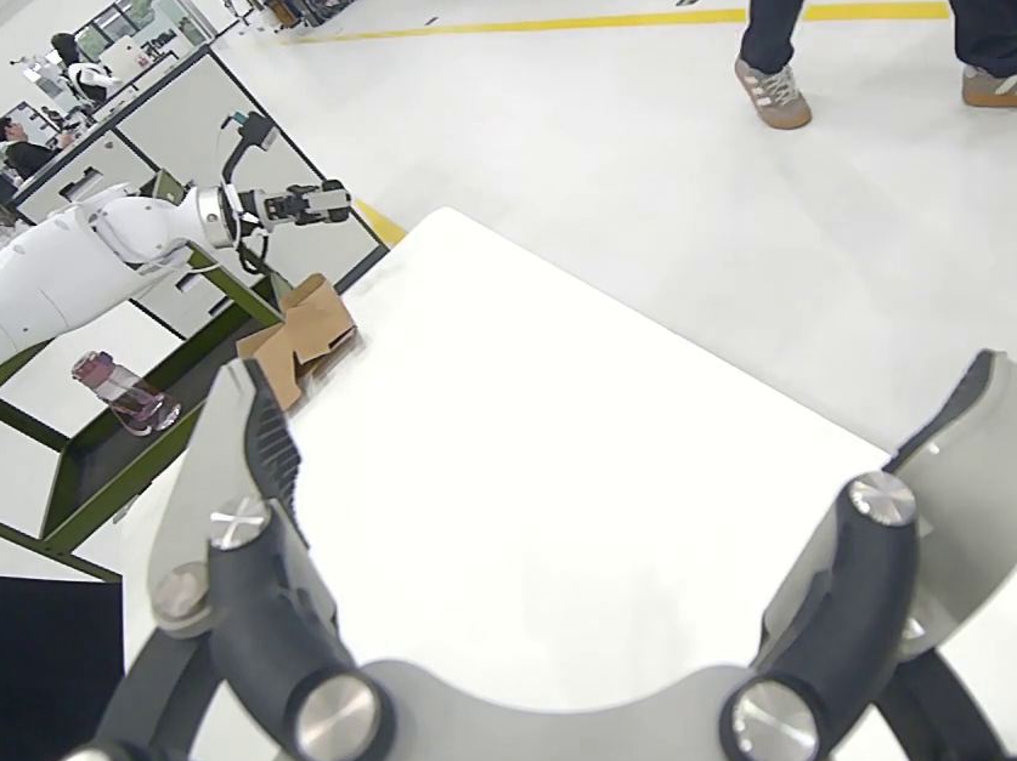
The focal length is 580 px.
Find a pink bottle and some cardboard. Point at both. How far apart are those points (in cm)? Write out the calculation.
Pink bottle: pixel (137, 403), depth: about 104.2 cm
Cardboard: pixel (315, 328), depth: about 68.9 cm
Difference across the image: about 53.0 cm
Depth difference = 104.2 - 68.9 = 35.3 cm
Straight-line distance = sqrt(difference across the image^2 + depth difference^2) = sqrt(53.0^2 + 35.3^2) = 63.7 cm
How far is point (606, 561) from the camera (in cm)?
38.5
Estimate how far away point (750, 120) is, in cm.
174.6
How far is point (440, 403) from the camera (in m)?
0.56
